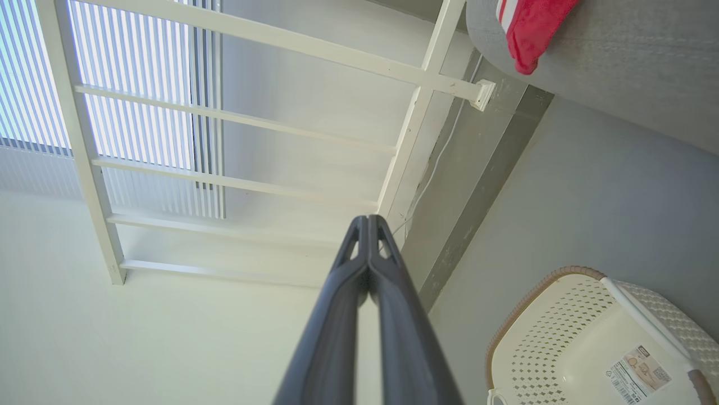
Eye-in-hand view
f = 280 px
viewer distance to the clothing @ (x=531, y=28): 21.9 centimetres
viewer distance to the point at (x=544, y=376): 45.5 centimetres
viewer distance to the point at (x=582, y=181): 47.3 centimetres
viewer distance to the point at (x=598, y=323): 41.3 centimetres
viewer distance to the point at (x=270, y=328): 102.1 centimetres
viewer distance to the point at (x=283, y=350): 101.6 centimetres
